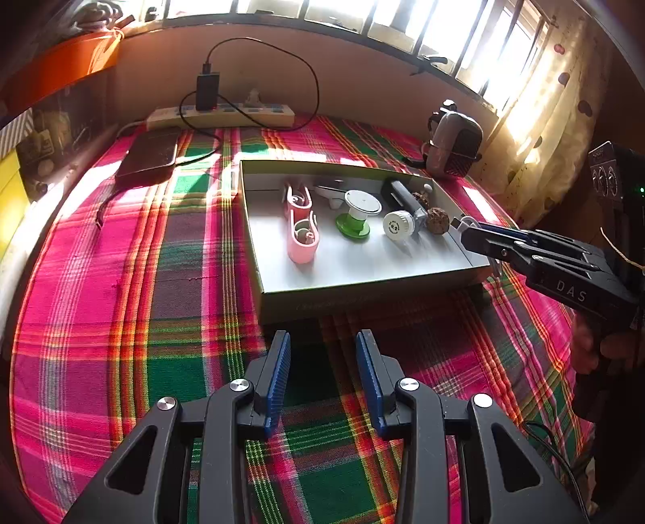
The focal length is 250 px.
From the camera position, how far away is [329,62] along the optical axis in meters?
0.379

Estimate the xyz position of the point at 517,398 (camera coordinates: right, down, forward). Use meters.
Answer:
(0.180, 0.114, 0.155)

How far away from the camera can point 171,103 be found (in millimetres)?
342

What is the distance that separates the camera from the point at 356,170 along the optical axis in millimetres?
247

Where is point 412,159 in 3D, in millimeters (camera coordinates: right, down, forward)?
(169, -214, 408)

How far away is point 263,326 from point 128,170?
23.5 centimetres

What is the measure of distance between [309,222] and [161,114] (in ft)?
1.169

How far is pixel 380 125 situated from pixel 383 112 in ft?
0.126

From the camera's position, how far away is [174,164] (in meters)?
0.221

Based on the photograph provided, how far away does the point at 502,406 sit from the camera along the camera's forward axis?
148 millimetres

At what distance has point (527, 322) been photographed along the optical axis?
0.222 m

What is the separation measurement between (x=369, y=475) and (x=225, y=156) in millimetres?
340

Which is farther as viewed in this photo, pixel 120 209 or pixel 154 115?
pixel 154 115

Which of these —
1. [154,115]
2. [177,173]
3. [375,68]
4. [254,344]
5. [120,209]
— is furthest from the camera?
[375,68]

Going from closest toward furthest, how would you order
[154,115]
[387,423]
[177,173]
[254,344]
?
[387,423], [254,344], [177,173], [154,115]

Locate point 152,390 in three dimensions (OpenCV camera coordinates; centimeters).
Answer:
(-9.7, 6.6, 10.6)

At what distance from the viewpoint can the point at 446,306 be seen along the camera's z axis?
0.660ft

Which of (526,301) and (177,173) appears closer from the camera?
(177,173)

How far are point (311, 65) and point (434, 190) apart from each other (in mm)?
373

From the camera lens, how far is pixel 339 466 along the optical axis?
107 millimetres

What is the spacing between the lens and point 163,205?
0.192 m

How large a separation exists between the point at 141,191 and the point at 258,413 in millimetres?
245

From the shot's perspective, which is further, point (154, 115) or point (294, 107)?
point (294, 107)
